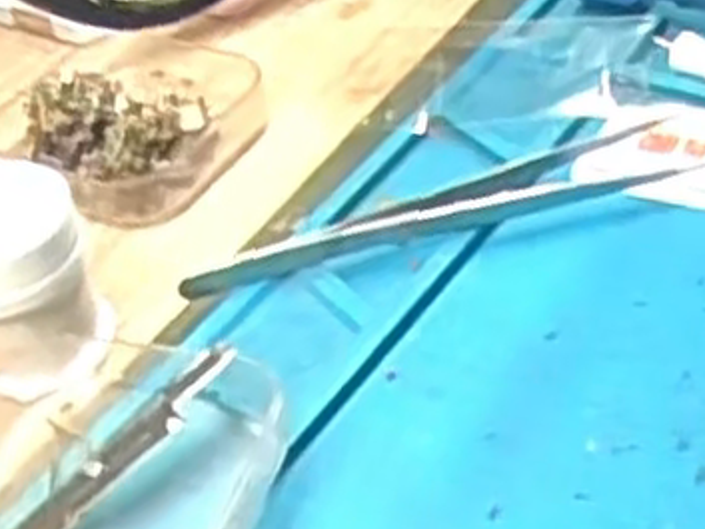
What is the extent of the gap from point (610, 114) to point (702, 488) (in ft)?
0.379

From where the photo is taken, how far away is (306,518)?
280mm

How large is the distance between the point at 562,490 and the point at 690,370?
0.042 meters

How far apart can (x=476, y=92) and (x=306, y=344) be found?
0.096 metres

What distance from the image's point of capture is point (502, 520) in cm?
27.2

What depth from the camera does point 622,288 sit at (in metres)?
0.314

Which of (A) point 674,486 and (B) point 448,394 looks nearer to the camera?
(A) point 674,486

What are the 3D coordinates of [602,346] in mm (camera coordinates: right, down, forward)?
(54, 18, 301)

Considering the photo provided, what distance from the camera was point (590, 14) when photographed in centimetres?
39.2

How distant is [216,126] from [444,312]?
0.323 ft

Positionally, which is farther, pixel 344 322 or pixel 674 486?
pixel 344 322

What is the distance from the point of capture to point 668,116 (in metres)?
0.354

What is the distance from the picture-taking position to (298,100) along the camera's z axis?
1.336ft

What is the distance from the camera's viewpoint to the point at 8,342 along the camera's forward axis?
31.6cm

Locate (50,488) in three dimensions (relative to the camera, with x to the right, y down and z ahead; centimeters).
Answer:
(-6.0, 4.4, 29.0)

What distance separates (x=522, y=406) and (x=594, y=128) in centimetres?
8.7

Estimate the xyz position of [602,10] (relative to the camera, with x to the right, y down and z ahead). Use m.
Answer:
(0.071, -0.072, 0.392)

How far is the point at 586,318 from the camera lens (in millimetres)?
309

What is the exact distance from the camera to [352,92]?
40.2 centimetres

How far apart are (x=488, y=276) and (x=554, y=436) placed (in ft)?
0.168
